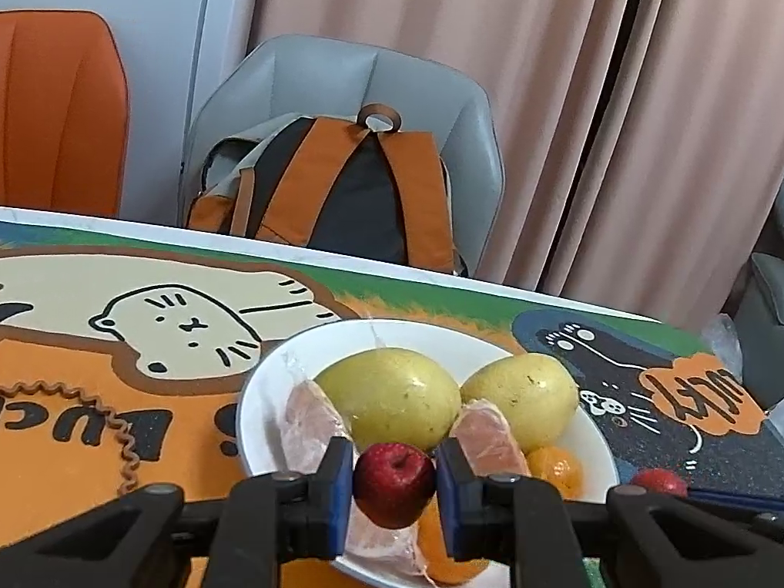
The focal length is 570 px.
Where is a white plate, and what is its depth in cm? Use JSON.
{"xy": [302, 355], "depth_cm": 32.7}
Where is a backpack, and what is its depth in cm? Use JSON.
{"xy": [336, 185], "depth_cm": 74.5}
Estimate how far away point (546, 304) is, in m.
0.55
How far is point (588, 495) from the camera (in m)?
0.29
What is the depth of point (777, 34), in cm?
139.6
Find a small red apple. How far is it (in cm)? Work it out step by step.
Location: (396, 477)
Opposite edges: (394, 442), (394, 529)
Span in pixels = 529 - 442 = 87 px
Physical span ≈ 2.1 cm
Depth = focal length × physical span / span in pixels = 570 × 2.1 / 87 = 13.8 cm
